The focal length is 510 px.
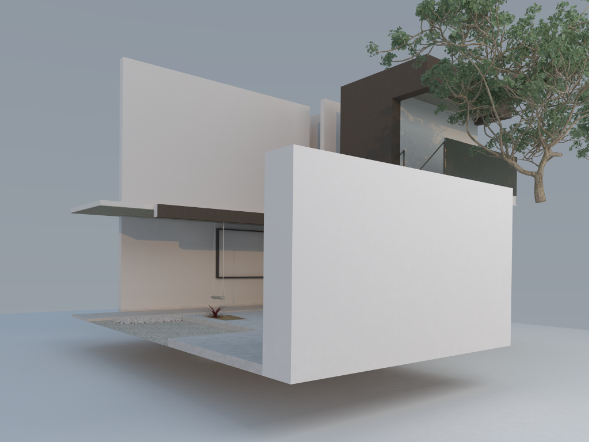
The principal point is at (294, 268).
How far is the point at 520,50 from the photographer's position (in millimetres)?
8471

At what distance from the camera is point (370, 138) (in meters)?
12.5

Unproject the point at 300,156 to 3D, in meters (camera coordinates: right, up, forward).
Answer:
(0.06, 1.12, 5.04)

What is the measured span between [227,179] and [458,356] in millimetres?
7197

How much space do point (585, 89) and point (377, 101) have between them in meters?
4.84

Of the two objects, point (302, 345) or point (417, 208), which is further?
point (417, 208)

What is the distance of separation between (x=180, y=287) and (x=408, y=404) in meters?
7.37

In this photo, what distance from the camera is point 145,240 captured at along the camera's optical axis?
1193 centimetres

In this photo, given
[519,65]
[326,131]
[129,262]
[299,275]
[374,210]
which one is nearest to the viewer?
[299,275]

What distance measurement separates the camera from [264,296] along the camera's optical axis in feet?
17.6

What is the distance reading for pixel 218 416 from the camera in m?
6.06

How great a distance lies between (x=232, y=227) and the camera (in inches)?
528

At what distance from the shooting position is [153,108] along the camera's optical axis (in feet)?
39.4

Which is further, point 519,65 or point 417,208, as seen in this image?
point 519,65

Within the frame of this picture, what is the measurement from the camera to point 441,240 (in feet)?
21.4

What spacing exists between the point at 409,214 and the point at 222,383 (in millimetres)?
3801

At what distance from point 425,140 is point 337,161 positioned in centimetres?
822

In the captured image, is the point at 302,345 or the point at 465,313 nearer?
the point at 302,345

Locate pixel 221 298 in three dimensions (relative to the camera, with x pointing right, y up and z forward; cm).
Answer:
(-163, -65, 1127)

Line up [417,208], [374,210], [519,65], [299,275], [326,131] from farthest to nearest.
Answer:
[326,131] → [519,65] → [417,208] → [374,210] → [299,275]

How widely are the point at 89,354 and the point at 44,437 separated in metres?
4.95

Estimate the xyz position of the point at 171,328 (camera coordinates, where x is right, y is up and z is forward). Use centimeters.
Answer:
(-223, -107, 918)

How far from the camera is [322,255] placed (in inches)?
206
